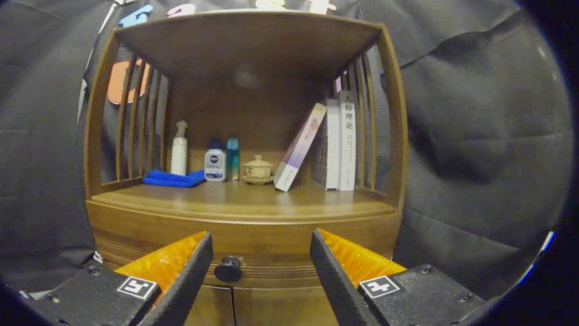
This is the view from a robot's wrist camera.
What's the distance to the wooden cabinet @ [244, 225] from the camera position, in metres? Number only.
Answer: 0.271
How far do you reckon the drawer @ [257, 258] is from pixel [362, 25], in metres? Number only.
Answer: 0.486
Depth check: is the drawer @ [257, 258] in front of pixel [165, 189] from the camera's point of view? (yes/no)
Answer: Yes.
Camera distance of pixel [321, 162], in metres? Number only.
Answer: 0.523
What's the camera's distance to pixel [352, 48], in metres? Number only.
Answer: 0.397
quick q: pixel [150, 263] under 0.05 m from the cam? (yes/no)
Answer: No.
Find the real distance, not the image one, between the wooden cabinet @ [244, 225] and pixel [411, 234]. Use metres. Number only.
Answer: 0.847
